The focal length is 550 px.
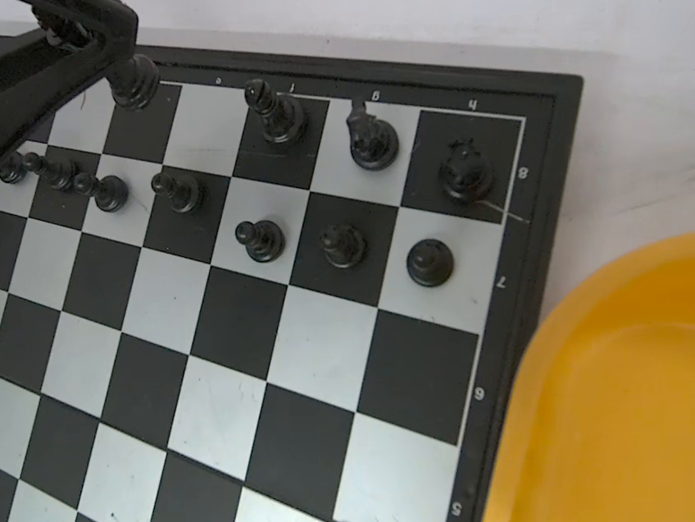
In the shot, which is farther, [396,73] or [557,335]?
[396,73]

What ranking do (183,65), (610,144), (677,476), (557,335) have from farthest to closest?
(183,65) → (610,144) → (677,476) → (557,335)

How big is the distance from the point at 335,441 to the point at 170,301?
0.086m

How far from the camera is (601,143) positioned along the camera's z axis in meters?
0.211

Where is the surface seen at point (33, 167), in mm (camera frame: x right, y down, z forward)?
(-147, -41, 236)

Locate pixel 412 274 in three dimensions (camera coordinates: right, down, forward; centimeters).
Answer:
(2.1, 0.4, 19.6)

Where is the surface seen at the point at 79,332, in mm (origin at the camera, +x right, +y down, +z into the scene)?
(-122, 30, 234)

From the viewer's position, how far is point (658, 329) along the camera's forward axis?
0.195 m

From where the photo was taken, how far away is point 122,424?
0.730 ft

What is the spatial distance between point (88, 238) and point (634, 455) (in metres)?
0.226

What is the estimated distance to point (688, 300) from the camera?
7.01 inches

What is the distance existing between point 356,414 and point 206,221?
0.095 m

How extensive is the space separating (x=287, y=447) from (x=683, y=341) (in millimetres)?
136

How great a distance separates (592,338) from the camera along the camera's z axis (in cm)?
19.8

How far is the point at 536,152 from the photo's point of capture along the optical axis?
0.197m

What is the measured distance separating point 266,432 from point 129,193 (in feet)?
0.381

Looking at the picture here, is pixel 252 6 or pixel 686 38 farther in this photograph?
pixel 252 6

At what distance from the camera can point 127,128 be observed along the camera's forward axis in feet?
0.794

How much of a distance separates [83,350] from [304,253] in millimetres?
111

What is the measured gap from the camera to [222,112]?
23.0 centimetres

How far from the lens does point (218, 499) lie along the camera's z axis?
20.8 cm

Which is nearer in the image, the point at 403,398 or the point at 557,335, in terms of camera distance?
the point at 557,335

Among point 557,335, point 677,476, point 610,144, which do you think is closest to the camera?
point 557,335
